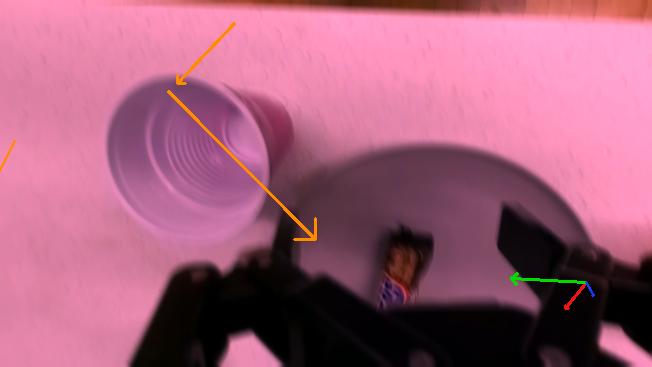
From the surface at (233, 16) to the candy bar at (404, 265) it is 9 inches.
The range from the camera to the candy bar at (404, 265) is 11 inches.
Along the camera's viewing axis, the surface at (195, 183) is 10 inches out.
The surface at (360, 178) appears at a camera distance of 12 inches.
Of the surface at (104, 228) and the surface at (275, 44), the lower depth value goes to the surface at (275, 44).
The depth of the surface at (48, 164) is 14 inches.
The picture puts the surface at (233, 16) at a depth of 11 inches.
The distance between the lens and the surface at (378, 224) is 12 inches.
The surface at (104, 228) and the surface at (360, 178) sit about 10 inches from each other.
